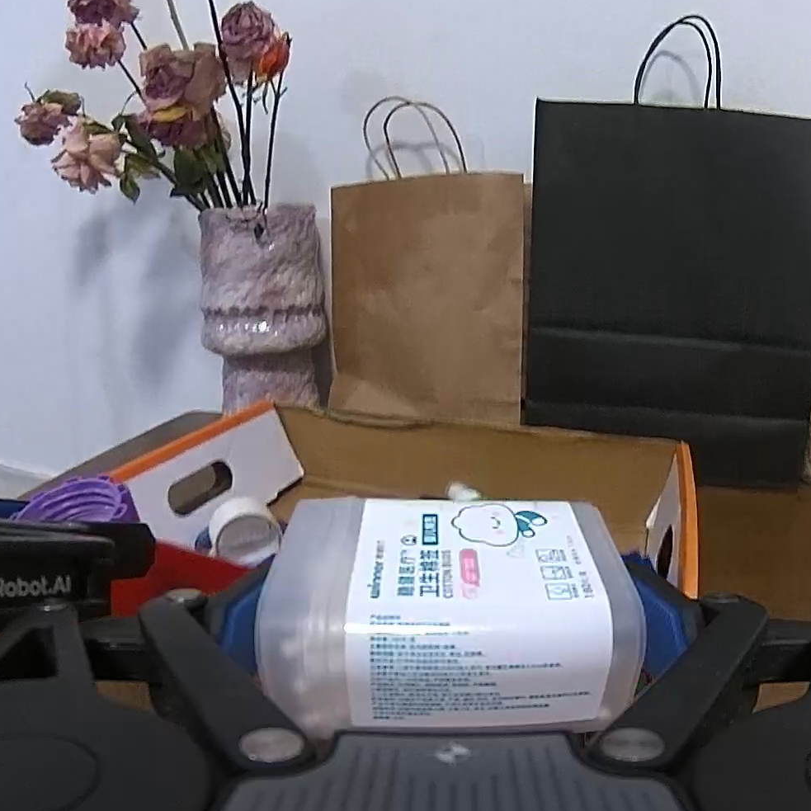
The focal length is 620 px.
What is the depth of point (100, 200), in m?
0.716
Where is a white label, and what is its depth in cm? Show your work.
Position in the image: (478, 608)
Endpoints: (346, 614), (610, 614)
Apparent size = 610 − 346 = 264 px
Physical size ≈ 4.9 cm
Distance from the camera = focal length × physical size ÷ apparent size = 620 × 4.9 ÷ 264 = 11.5 cm
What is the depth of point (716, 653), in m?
0.075
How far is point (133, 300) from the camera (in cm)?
74.6
